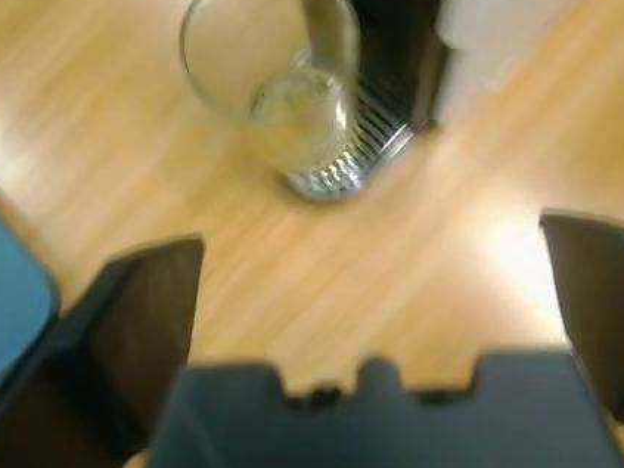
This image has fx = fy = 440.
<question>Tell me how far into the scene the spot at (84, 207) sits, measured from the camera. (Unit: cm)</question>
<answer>approx. 30.9 centimetres</answer>
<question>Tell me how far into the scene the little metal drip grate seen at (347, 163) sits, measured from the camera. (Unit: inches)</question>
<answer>approx. 10.5 inches</answer>
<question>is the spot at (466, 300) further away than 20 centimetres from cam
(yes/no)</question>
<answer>yes</answer>
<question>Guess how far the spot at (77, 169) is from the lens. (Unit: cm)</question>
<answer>approx. 31.5 centimetres</answer>
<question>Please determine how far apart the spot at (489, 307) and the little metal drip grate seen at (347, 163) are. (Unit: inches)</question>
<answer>approx. 5.0 inches</answer>
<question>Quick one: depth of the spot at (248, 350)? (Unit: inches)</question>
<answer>approx. 11.0 inches</answer>
